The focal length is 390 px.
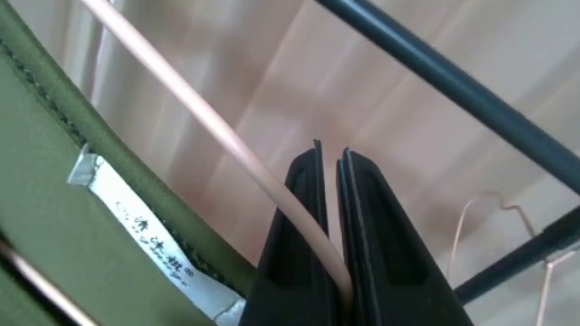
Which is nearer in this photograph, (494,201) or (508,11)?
(508,11)

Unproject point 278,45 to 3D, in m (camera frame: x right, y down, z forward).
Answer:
(-0.016, -0.175, 0.587)

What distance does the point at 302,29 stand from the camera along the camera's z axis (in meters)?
0.565

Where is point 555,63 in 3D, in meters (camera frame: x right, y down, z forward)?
(0.361, -0.136, 0.514)

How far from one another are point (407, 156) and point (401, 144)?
27 millimetres

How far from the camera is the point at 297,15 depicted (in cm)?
55.5

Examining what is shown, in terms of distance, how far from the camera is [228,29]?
58.6 cm

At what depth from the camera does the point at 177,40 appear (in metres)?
0.616

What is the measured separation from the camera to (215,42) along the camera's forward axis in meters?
0.605

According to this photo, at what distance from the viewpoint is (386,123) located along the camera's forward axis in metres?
0.629

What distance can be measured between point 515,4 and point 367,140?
28.1 cm

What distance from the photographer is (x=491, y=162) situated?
631 mm

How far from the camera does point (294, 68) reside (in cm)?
60.4

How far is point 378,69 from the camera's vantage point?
0.575 m

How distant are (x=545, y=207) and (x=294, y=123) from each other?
1.524ft

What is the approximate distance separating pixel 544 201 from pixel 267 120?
502 millimetres

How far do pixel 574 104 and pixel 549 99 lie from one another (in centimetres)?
3.7

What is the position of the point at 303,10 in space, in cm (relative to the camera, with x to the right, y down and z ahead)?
(2.1, -21.3, 54.9)

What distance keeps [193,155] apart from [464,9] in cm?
51.2
